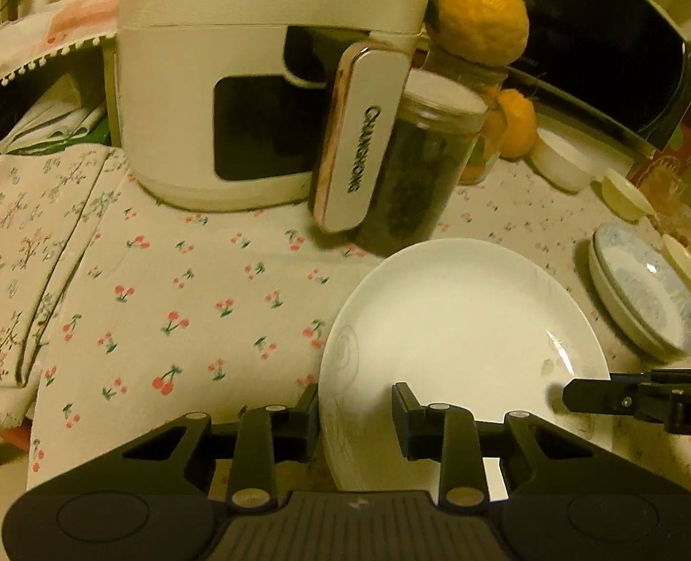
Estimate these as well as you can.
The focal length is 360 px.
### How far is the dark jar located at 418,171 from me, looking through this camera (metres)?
0.204

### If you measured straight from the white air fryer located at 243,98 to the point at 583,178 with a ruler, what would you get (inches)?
17.1

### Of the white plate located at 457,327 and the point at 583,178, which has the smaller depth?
white plate located at 457,327

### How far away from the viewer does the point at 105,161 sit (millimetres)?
334

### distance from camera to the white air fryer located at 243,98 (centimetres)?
18.4

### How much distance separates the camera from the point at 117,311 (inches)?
7.3

